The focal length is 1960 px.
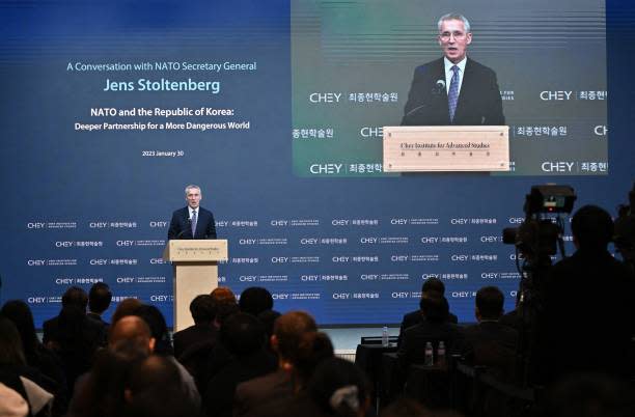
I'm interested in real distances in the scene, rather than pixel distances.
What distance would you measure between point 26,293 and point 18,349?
1387 centimetres

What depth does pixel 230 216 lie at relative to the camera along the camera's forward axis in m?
20.5

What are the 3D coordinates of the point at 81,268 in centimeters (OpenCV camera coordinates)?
(-246, 62, 2039)

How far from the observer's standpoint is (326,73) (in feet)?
67.1

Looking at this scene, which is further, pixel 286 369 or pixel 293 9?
pixel 293 9

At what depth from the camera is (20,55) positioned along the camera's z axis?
2042cm

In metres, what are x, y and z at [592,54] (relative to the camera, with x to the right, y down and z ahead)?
(2.93, -1.64, 20.83)

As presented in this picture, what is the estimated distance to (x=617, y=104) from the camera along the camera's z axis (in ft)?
68.6

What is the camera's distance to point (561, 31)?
20.8 meters

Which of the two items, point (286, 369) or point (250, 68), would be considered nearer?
point (286, 369)

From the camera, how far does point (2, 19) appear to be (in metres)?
20.3

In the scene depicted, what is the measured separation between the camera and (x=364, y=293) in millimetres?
20641

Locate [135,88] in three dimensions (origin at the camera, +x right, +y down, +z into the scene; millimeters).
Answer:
(-1896, -1248, 20406)

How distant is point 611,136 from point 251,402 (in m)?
15.3

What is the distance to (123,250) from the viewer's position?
20453 millimetres

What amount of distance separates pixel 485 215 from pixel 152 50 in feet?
12.8

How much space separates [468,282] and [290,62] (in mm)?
2981

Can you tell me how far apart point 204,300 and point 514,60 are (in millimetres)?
11256

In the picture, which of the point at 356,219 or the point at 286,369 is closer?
the point at 286,369

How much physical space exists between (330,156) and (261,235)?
110cm

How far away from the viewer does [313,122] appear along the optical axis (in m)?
20.4
